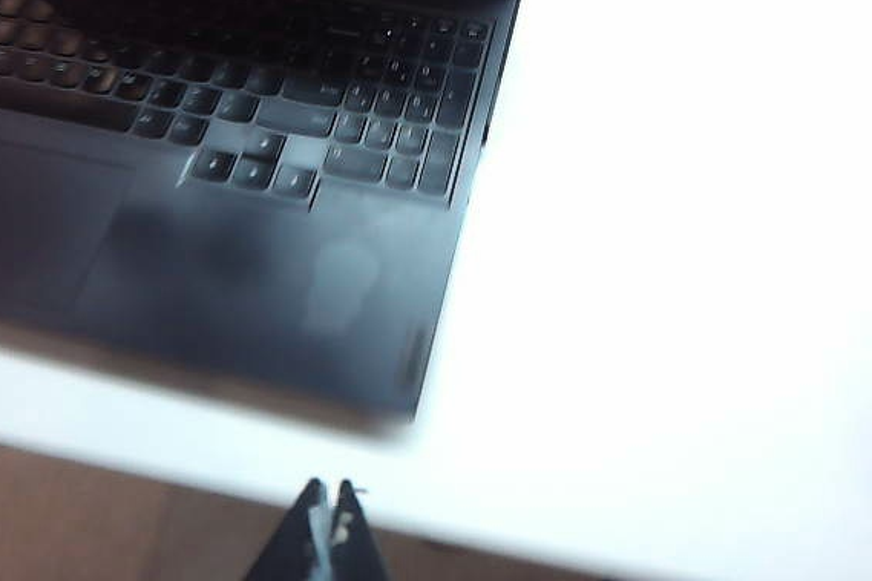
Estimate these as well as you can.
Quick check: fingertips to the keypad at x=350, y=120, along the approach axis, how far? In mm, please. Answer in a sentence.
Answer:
Along the tool axis, the keypad at x=350, y=120 sits beyond the tool tip by 255 mm.
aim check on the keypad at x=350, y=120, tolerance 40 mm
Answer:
No.
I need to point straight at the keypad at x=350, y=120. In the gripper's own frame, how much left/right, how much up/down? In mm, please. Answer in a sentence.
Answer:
The alignment correction needed for the keypad at x=350, y=120 in the gripper frame is 16 mm to the left and 60 mm down.
